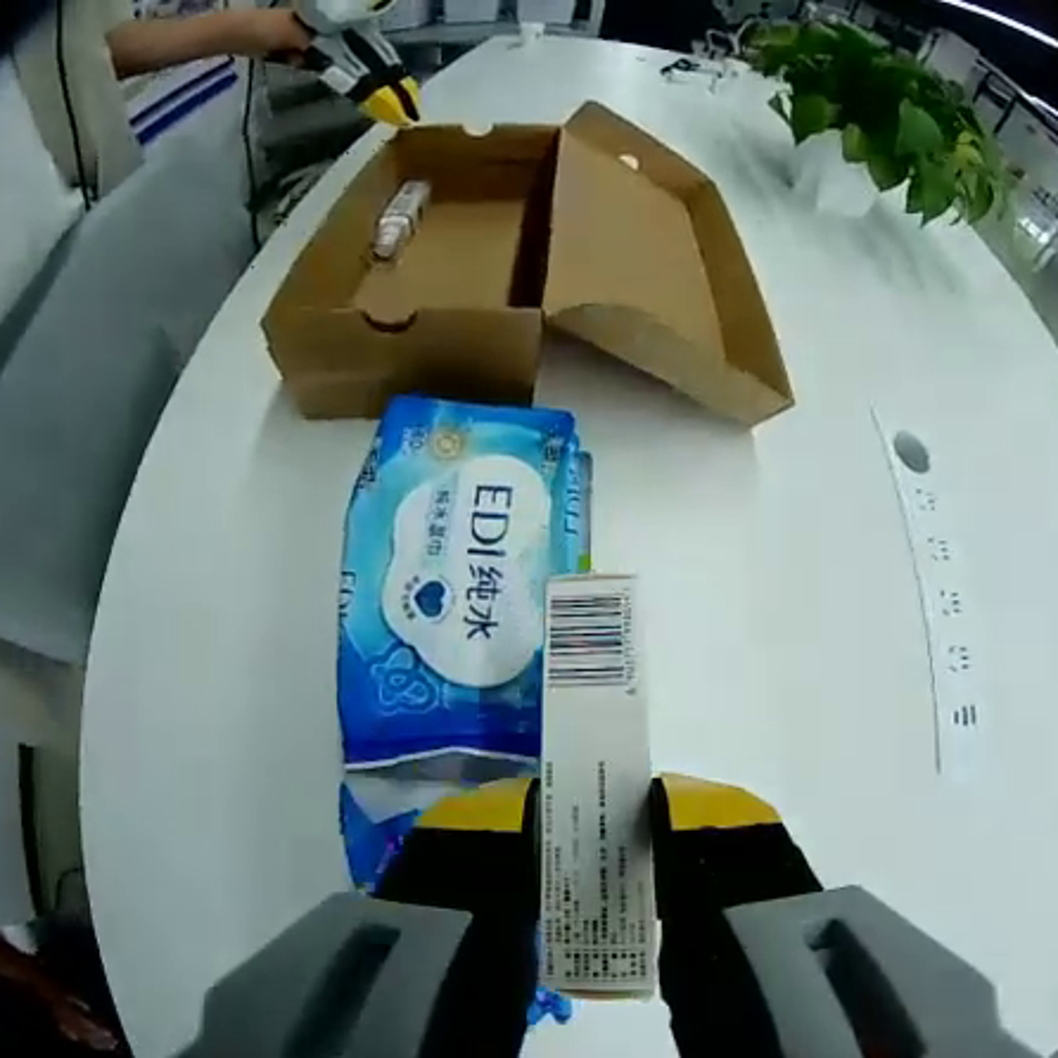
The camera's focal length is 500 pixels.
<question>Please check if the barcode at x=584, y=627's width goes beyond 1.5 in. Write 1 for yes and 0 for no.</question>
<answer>0</answer>
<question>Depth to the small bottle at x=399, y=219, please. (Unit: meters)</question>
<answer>0.326 m.</answer>
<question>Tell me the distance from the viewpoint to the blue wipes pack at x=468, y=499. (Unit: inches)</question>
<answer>The camera is 9.1 in from the blue wipes pack at x=468, y=499.</answer>
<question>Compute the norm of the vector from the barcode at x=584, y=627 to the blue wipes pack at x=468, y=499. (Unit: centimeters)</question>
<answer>The distance is about 11.8 cm.</answer>
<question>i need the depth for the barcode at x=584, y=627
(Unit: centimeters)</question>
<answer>Looks like 13.9 cm.</answer>
